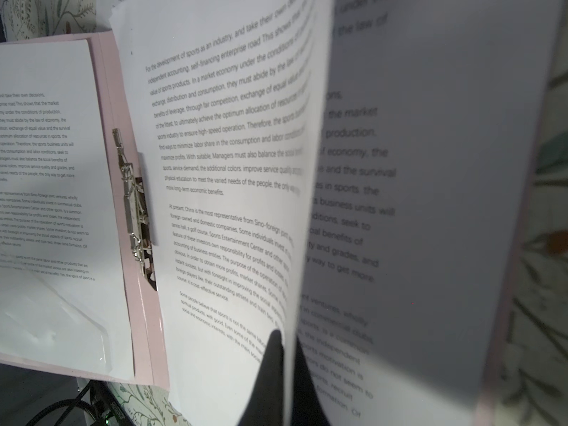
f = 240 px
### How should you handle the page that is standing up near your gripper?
Pinch it lightly and turn it slowly so the paper doesn't crease or tear.

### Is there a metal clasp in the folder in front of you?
Yes, there is.

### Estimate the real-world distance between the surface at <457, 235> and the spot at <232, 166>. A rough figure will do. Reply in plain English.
My estimate is 0.10 m.

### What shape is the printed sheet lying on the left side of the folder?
Rectangular

